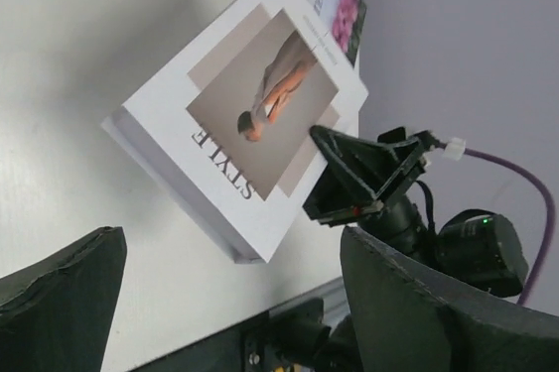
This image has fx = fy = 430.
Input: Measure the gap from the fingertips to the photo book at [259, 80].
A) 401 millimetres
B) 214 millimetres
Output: B) 214 millimetres
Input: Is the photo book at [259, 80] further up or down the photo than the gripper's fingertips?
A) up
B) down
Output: A) up
